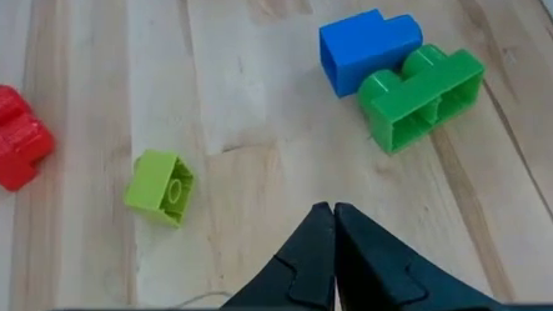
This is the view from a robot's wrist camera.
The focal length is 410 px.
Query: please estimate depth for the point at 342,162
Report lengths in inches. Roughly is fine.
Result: Roughly 9 in from the viewpoint.
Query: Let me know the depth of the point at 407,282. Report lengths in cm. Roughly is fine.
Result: 6 cm, roughly.
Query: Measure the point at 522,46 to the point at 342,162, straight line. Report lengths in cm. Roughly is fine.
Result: Close to 14 cm.
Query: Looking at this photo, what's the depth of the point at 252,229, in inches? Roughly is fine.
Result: Looks like 9 in.
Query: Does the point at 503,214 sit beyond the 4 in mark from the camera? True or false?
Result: True
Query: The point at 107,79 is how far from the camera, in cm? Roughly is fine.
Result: Approximately 29 cm.
